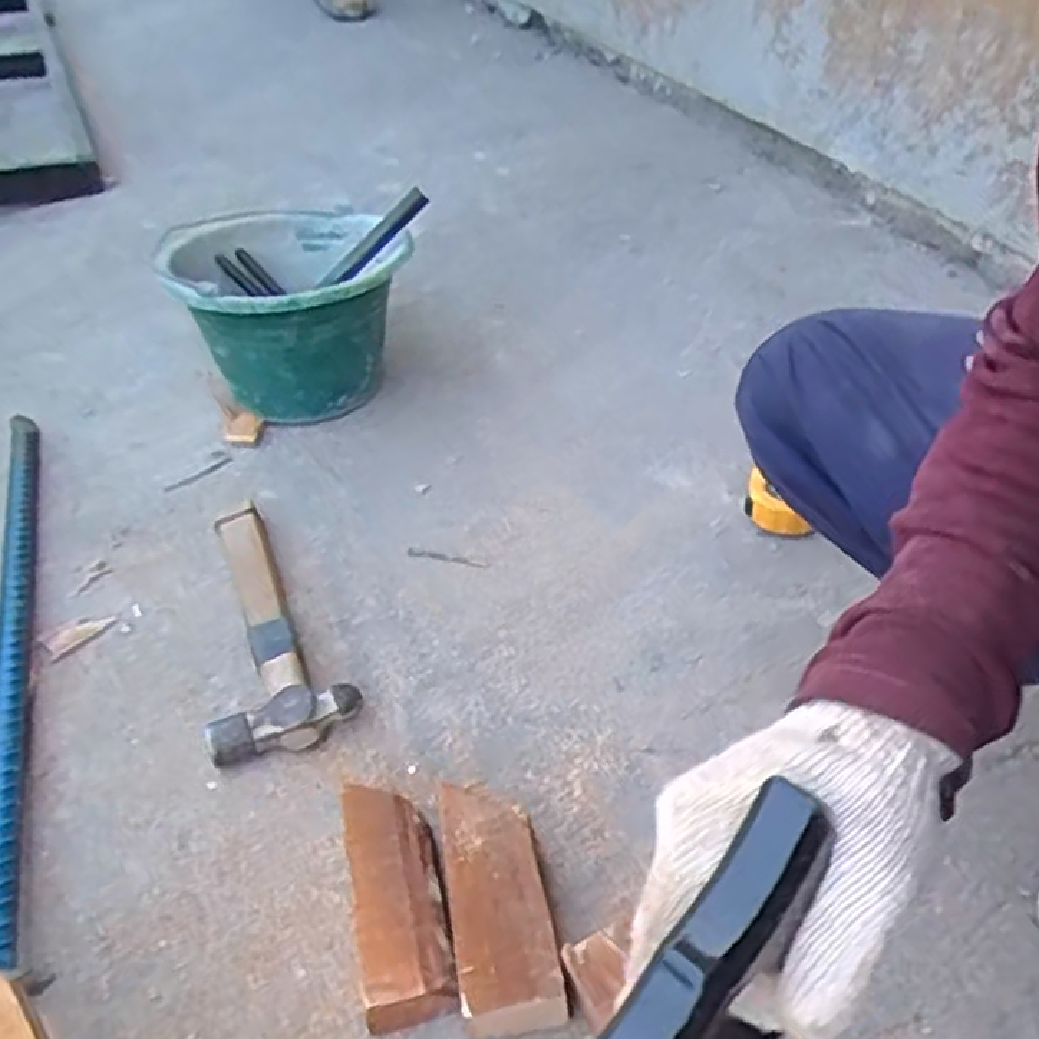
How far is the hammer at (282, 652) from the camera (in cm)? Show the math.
Edge pixels: (215, 520), (332, 727)
Physical size parallel to the image plane ≈ 19.7 cm
Size in pixels = sqrt((332 - 215)^2 + (727 - 520)^2) = 238 px
Focal length ≈ 940 px
Depth = focal length * physical size / size in pixels = 940 * 19.7 / 238 = 77.8 cm
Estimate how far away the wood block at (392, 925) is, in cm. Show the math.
Edge pixels: (378, 787), (411, 1027)
Physical size parallel to the image plane ≈ 14.8 cm
Size in pixels = sqrt((411 - 378)^2 + (1027 - 787)^2) = 242 px
Depth = focal length * physical size / size in pixels = 940 * 14.8 / 242 = 57.5 cm
